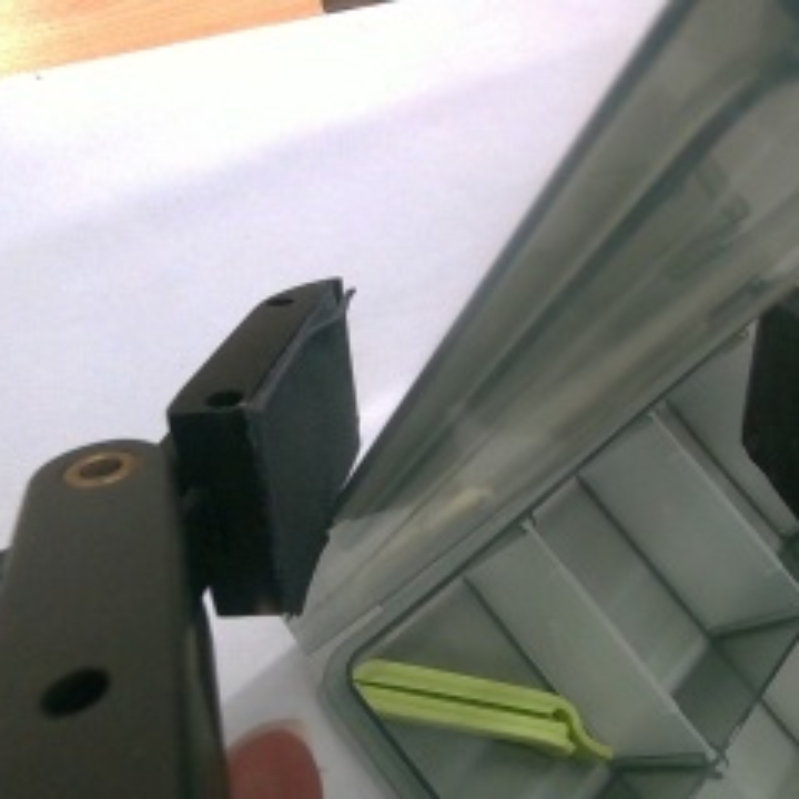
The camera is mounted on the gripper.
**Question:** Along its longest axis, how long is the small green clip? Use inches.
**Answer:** 2.1

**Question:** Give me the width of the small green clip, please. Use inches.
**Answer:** 0.5

